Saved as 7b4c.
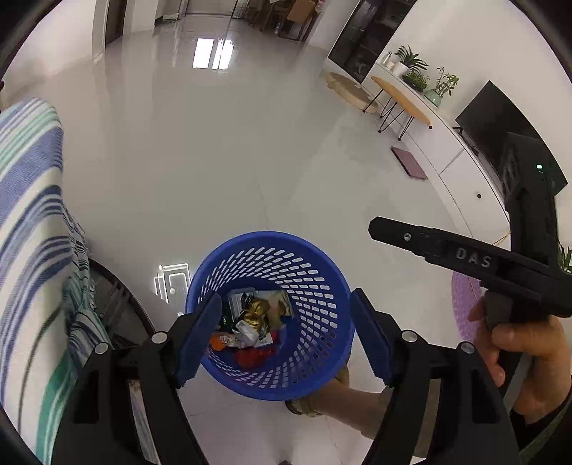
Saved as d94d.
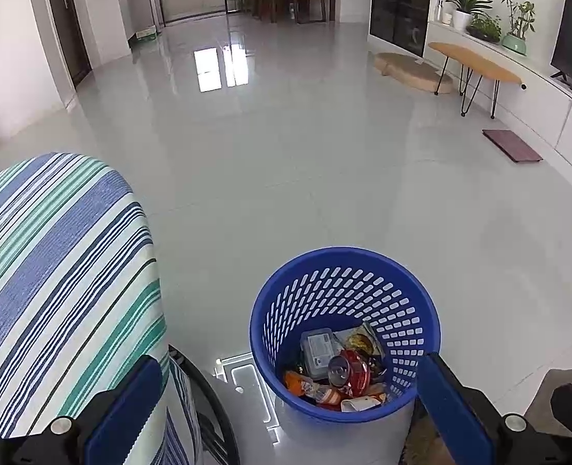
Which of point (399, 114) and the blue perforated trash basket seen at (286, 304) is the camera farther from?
Point (399, 114).
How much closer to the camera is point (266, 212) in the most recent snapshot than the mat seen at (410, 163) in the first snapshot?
13.1 inches.
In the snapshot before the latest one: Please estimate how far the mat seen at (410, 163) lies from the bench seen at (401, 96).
Roughly 21.2 inches.
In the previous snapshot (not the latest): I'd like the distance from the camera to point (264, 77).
Roughly 49.7 inches.
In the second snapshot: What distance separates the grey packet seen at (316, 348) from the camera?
Roughly 22.1 inches.
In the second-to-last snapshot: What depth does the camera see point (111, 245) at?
Roughly 18.6 inches.
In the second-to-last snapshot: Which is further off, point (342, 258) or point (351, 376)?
Point (342, 258).
